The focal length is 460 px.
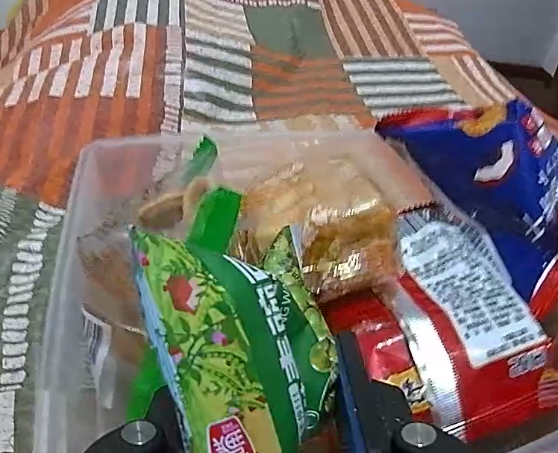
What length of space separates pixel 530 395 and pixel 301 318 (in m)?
0.09

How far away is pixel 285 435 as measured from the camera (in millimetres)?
81

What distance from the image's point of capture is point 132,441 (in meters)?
0.07

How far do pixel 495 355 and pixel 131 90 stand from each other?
370mm

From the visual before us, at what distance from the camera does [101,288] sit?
127mm

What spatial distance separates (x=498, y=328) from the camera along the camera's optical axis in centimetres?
13.1

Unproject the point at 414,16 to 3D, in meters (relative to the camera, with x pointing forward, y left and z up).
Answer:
(0.599, -0.197, 0.306)

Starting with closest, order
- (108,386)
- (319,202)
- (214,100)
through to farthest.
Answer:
(108,386) < (319,202) < (214,100)

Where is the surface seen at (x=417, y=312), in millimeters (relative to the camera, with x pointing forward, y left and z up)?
(141, -45, -28)

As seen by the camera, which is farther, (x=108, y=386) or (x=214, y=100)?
(x=214, y=100)

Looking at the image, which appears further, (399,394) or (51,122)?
(51,122)

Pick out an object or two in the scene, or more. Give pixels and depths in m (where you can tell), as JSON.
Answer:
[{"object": "green snack bag", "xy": [237, 346], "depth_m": 0.083}, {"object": "red pack", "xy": [461, 346], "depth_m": 0.128}, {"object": "blue bag", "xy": [498, 182], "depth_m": 0.162}, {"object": "clear plastic bin", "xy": [62, 272]}]

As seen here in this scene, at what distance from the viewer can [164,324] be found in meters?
0.08

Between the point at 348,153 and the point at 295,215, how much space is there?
60mm

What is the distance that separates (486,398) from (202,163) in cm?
13.2

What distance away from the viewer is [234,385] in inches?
3.11

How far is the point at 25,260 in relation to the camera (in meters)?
0.20

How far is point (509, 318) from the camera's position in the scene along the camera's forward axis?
5.25 inches
